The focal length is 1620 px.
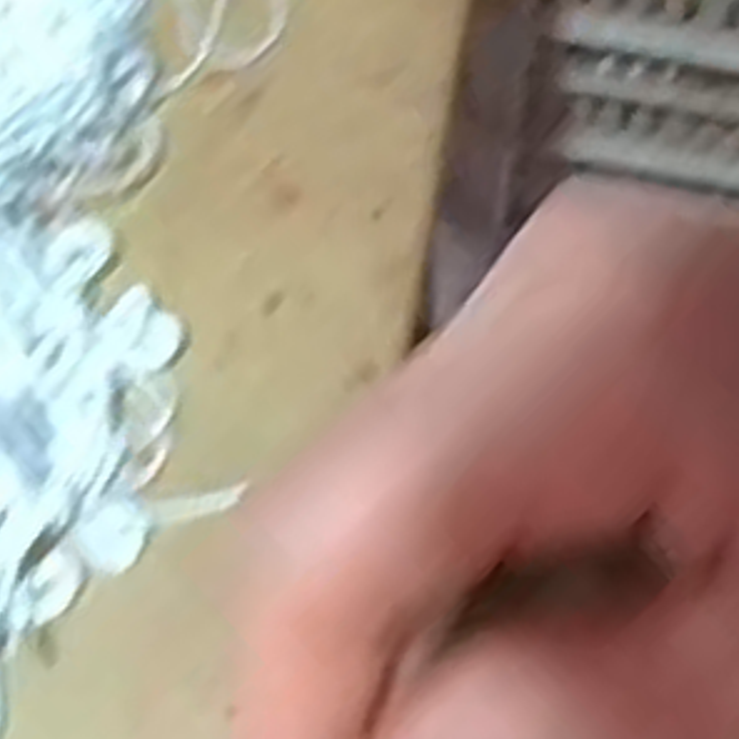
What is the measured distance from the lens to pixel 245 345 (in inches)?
13.42

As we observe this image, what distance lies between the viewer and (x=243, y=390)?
338 millimetres

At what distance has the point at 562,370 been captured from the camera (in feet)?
0.56

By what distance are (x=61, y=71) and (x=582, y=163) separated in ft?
1.27

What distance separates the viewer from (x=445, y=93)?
1.165ft

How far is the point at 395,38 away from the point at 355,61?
0.034 feet

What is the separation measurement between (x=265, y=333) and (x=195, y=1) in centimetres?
8.2

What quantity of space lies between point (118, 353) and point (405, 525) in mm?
173

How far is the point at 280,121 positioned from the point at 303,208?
0.071 ft

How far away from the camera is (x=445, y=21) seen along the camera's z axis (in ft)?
1.19

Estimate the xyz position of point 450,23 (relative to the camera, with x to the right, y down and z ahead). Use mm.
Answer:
(18, -78, 361)

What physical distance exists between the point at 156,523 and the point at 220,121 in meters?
0.09

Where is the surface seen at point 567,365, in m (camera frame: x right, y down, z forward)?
(0.021, 0.000, 0.169)

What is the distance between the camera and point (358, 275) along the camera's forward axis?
0.34 m

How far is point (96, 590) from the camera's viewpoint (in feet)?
1.07

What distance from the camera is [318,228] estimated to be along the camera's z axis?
34.7 cm

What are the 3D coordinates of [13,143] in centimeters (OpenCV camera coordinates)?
(-7.4, -4.7, 33.6)

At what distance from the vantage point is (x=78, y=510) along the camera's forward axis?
32.5 cm
